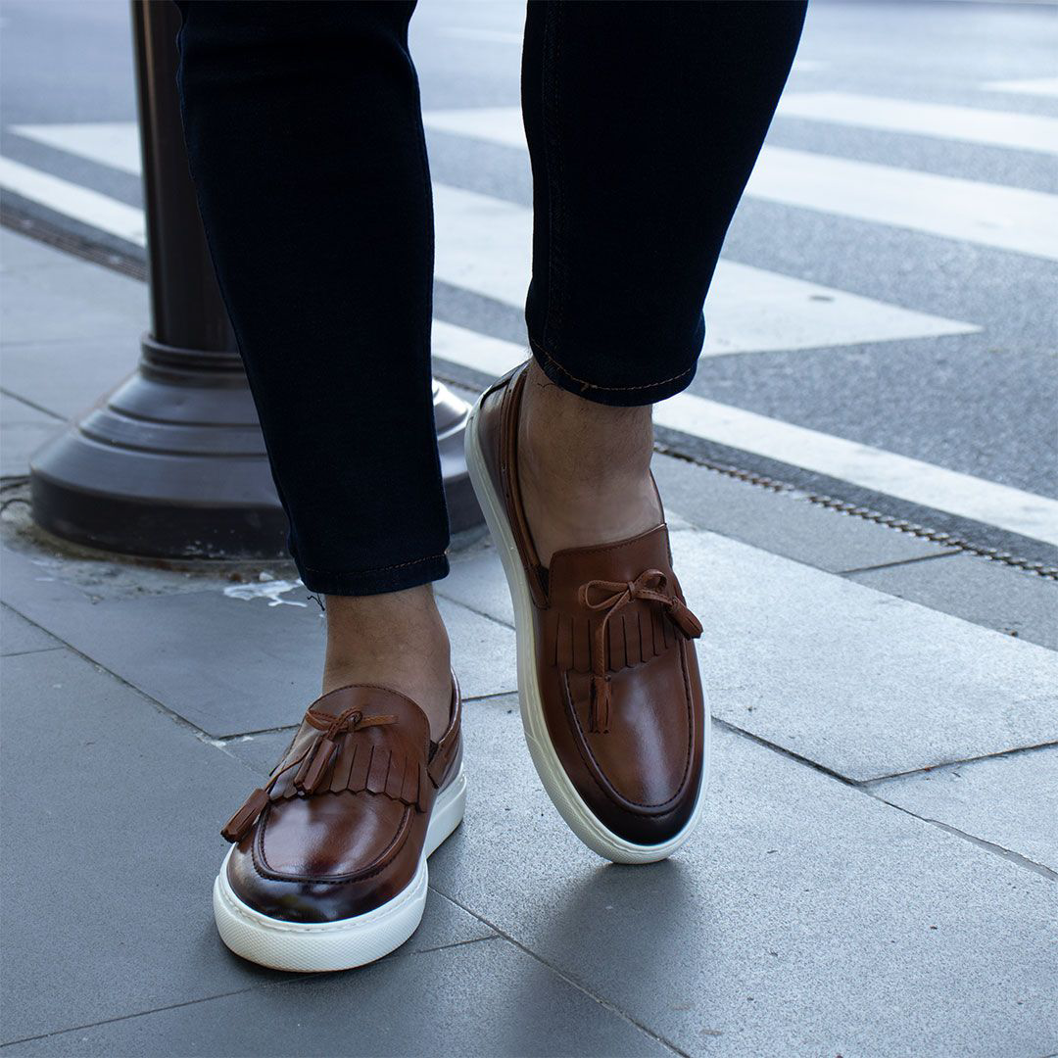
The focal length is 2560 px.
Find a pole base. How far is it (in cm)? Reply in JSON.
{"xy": [192, 466], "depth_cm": 202.1}
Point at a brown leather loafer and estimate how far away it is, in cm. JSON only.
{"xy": [598, 661], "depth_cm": 149.0}
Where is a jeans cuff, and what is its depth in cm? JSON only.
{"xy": [611, 393], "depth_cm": 144.0}
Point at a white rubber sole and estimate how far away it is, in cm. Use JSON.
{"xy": [536, 702], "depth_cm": 151.1}
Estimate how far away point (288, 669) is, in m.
1.764
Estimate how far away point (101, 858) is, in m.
1.471
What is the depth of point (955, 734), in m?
1.663
